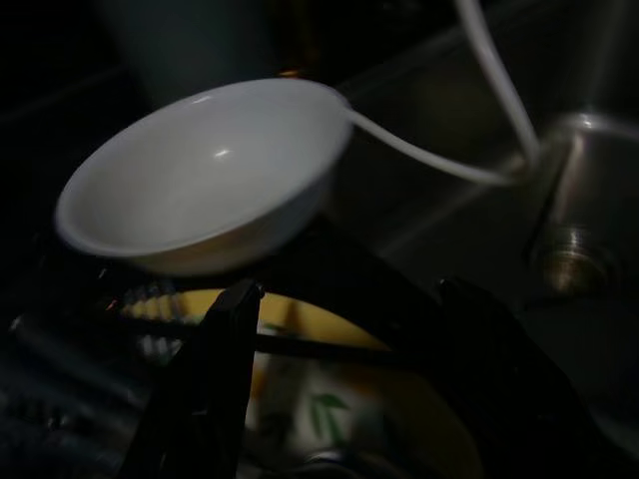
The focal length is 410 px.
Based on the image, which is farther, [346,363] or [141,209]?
[141,209]

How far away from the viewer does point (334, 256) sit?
19.0 centimetres

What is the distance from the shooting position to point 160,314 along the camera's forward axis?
0.14 m

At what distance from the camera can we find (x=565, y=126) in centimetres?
53.9

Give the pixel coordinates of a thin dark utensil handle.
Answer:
(309, 346)

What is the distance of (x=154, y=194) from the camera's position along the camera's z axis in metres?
0.23

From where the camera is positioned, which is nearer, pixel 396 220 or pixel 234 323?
pixel 234 323

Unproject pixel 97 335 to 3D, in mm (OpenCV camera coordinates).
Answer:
(-72, 31, 129)

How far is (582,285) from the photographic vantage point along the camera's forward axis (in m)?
0.42

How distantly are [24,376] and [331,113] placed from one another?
16.2 cm

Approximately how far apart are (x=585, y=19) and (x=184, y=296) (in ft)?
1.78

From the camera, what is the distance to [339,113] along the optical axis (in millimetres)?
197

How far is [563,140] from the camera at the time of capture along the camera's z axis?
21.21 inches

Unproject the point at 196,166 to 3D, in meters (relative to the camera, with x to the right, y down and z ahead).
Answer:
(-0.078, -0.044, 0.250)

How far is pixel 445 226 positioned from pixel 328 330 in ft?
1.24

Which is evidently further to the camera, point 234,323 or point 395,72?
point 395,72

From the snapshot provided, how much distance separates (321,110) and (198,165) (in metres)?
0.09

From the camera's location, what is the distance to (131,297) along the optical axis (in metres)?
0.16
